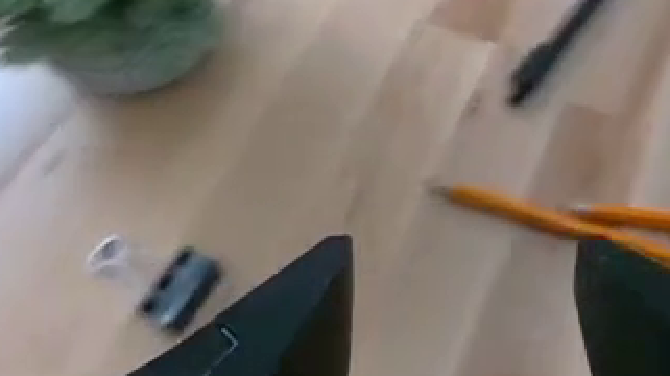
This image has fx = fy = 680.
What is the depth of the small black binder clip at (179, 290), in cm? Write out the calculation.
True size: about 3.3 cm
Endpoints: (156, 324), (205, 256)
Apparent size = sqrt((205 - 156)^2 + (324 - 256)^2) = 84 px
Distance from the camera = focal length * true size / apparent size = 680 * 3.3 / 84 = 26.7 cm
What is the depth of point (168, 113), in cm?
33.4
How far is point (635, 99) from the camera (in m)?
0.344
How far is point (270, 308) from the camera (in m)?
0.079
